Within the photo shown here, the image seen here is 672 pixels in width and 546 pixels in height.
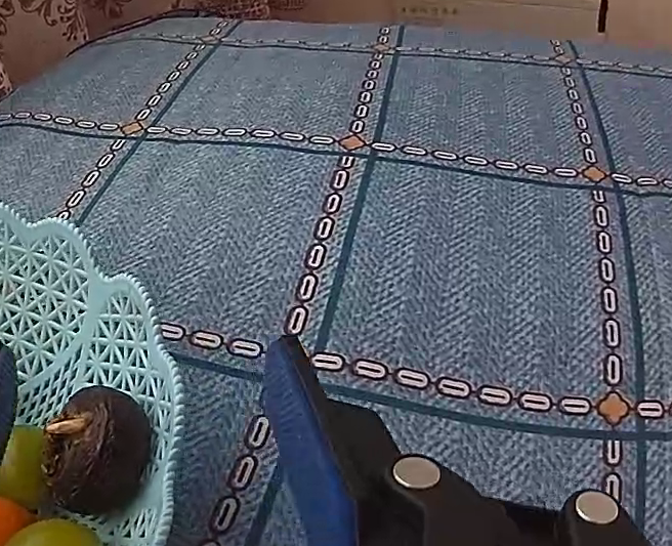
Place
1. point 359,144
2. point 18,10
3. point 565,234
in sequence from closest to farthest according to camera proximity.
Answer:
point 565,234
point 359,144
point 18,10

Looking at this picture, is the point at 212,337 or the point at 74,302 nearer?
the point at 74,302

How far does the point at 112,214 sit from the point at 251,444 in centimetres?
14.1

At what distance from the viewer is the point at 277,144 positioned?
322 mm

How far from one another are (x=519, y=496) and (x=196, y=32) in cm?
39.3

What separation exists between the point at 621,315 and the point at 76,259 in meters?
0.215

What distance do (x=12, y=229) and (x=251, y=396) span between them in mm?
109

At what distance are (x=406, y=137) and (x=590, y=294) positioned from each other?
0.422 feet

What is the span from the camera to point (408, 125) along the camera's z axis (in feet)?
1.093

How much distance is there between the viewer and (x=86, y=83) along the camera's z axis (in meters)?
0.379

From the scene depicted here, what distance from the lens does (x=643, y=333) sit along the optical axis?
0.779 feet

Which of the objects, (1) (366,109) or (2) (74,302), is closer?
(2) (74,302)

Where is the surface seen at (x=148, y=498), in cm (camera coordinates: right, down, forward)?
(-4.7, 6.1, 15.7)

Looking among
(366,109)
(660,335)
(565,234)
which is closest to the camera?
(660,335)

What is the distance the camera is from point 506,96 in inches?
14.16

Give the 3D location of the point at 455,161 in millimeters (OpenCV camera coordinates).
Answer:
(61, -53, 311)

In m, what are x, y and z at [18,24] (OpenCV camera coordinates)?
(-0.259, -0.210, 0.452)

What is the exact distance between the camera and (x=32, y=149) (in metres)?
0.326

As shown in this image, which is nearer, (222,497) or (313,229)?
(222,497)

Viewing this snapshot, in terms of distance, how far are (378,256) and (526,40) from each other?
9.73 inches

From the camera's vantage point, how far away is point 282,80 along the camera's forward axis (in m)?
0.375

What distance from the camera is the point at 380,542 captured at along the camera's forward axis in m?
0.076

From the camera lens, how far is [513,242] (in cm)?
27.4
